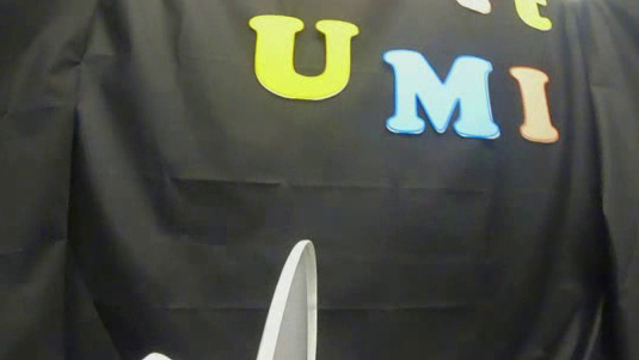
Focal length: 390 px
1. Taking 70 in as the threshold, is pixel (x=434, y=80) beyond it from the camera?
No.
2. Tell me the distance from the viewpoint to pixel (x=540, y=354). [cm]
Approx. 116.0 cm.
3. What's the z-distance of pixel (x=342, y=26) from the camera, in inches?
Approx. 46.0 in.
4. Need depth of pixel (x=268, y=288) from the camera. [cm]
Approx. 104.9 cm.
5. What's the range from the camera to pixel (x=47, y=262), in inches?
Approx. 31.6 in.
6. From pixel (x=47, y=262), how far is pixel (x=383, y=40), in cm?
Approx. 122.6 cm.
